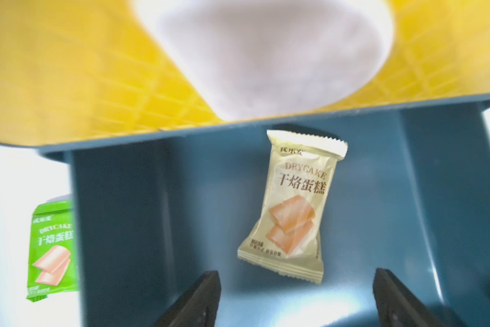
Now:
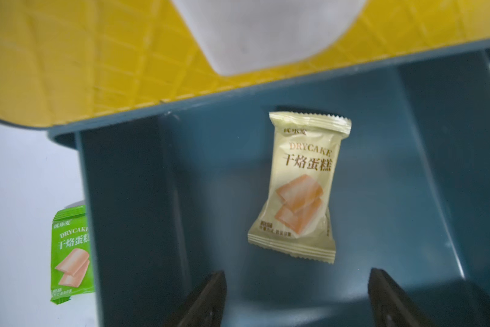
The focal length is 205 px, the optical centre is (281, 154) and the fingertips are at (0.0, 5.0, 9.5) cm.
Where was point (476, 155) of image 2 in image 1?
[461, 190]
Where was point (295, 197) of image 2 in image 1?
[287, 218]
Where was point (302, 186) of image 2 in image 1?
[294, 207]
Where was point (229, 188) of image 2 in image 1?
[220, 197]
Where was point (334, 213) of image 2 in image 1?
[324, 233]
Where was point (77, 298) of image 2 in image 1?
[54, 297]
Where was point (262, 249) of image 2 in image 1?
[251, 265]
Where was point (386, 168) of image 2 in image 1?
[375, 190]
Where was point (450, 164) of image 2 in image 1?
[436, 194]
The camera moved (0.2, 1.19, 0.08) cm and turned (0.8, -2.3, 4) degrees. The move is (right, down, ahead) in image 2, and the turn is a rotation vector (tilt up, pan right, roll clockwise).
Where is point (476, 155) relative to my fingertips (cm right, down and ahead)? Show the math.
Same point in image 1: (461, 190)
Lens distortion: small, but non-square pixels can throw off triangulation
Depth ≈ 12.0 cm
Right of the camera = (x - centre x) · depth / focal length = (476 - 281) · 12.0 / 205 = 11.4 cm
Down from the camera = (y - centre y) · depth / focal length = (155 - 154) · 12.0 / 205 = 0.1 cm
Offset = (right, down, depth) - fingertips = (11.4, 0.1, 12.0) - (0.0, 5.0, 9.5) = (11.4, -4.9, 2.5) cm
Between the fingers? no
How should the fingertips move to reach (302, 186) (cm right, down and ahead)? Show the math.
Same point in image 1: (294, 207)
Lens distortion: small, but non-square pixels can throw off triangulation
Depth ≈ 14.9 cm
Right of the camera = (x - centre x) · depth / focal length = (302 - 281) · 14.9 / 205 = 1.5 cm
Down from the camera = (y - centre y) · depth / focal length = (186 - 154) · 14.9 / 205 = 2.3 cm
Offset = (right, down, depth) - fingertips = (1.5, 2.3, 14.9) - (0.0, 5.0, 9.5) = (1.5, -2.7, 5.4) cm
Between the fingers? no
